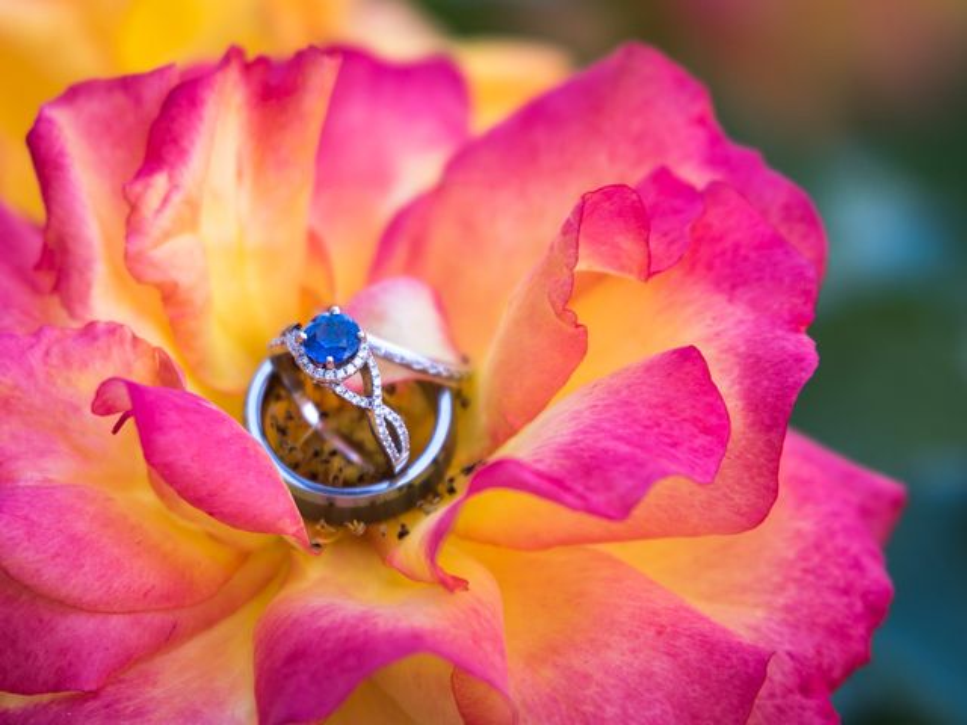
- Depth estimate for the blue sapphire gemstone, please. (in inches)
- 7.6 in
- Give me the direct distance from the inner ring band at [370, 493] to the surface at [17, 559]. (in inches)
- 1.5 in
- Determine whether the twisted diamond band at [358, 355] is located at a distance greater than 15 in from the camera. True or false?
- False
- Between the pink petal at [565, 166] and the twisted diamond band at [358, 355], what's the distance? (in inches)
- 1.4 in
